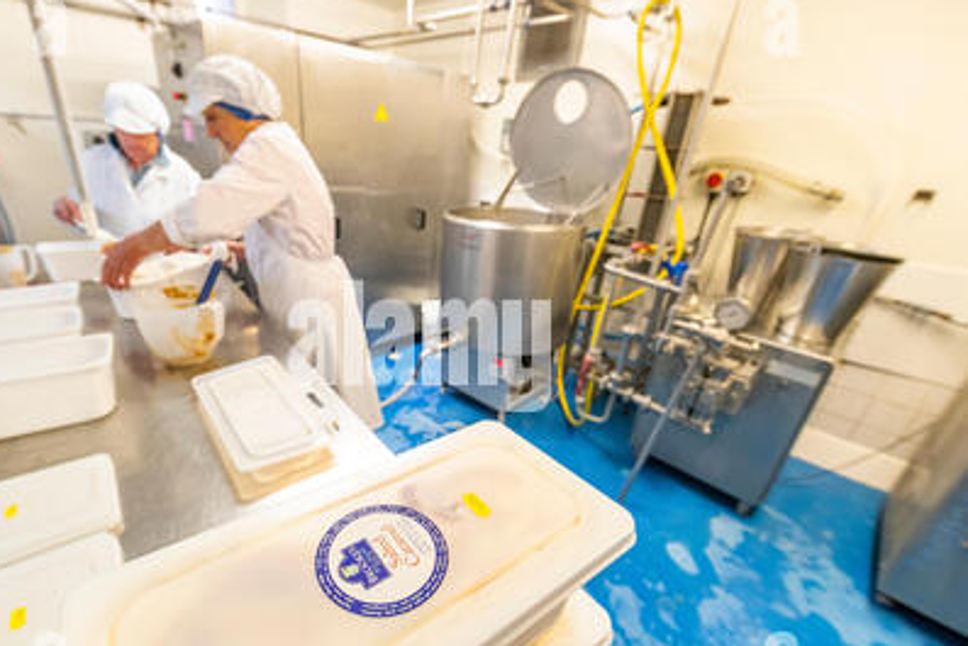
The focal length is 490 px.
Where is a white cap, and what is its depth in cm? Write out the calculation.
Position in the image: (232, 86)
Opposite edges: (188, 79), (281, 98)
Span in the image = sqrt((281 - 188)^2 + (98 - 79)^2) = 95 px
Physical span ≈ 28.3 cm
Depth = focal length * physical span / span in the image = 490 * 28.3 / 95 = 146.0 cm
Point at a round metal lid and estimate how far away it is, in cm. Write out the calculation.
Position in the image: (571, 140)
Opposite edges: (554, 210), (586, 69)
Span in the image = sqrt((586 - 554)^2 + (210 - 69)^2) = 145 px
Physical span ≈ 56.4 cm
Depth = focal length * physical span / span in the image = 490 * 56.4 / 145 = 190.6 cm
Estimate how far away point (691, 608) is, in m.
1.579
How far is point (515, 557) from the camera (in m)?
0.621
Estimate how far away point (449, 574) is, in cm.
60.5
